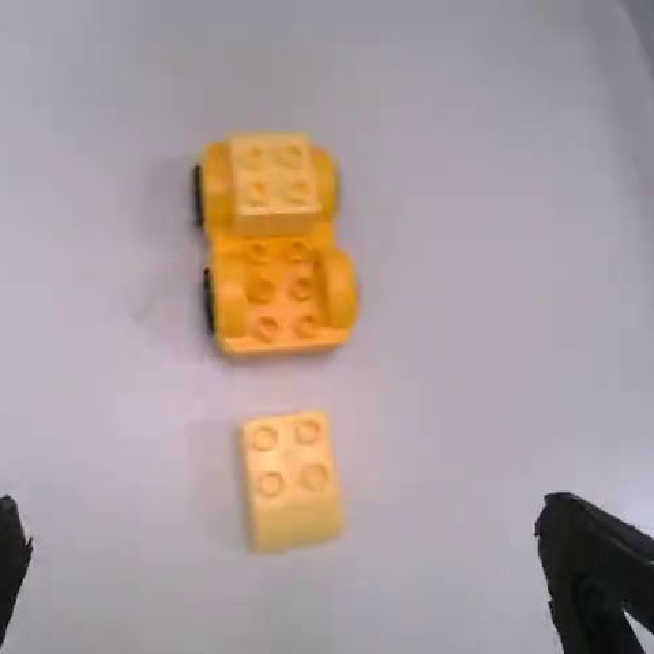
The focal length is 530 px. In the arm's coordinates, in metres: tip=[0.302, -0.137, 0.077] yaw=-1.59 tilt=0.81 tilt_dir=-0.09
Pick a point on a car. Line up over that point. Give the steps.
Car: at (279, 293)
Where the gripper would land: (263, 525)
Offset right in the picture: about 0.005 m
Offset up in the picture: about 0.087 m
Picture right, in the arm's axes = (cos(yaw), sin(yaw)) = (cos(-1.59), sin(-1.59)) = (-0.019, -1.000)
Picture up, in the arm's axes = (-sin(yaw), cos(yaw)) = (1.000, -0.019)
Move = offset right * picture right + offset up * picture up = 0.005 * (-0.019, -1.000) + 0.087 * (1.000, -0.019) = (0.087, -0.007) m
Target = tip + move = (0.302, -0.137) + (0.087, -0.007) = (0.389, -0.144) m
Length of the move = sqrt(0.087^2 + (-0.007)^2) = 0.087 m
Lined up before the move (within 0.02 m)? 0.087 >= 0.02, so no
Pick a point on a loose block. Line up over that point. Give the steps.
Loose block: at (292, 484)
Where the gripper would land: (263, 525)
Offset right in the picture: about 0.011 m
Offset up in the picture: about 0.014 m
Picture right, in the arm's axes = (cos(yaw), sin(yaw)) = (cos(-1.59), sin(-1.59)) = (-0.019, -1.000)
Picture up, in the arm's axes = (-sin(yaw), cos(yaw)) = (1.000, -0.019)
Move = offset right * picture right + offset up * picture up = 0.011 * (-0.019, -1.000) + 0.014 * (1.000, -0.019) = (0.014, -0.011) m
Target = tip + move = (0.302, -0.137) + (0.014, -0.011) = (0.316, -0.148) m
Length of the move = sqrt(0.014^2 + (-0.011)^2) = 0.018 m
Lined up before the move (within 0.02 m)? 0.018 < 0.02, so yes
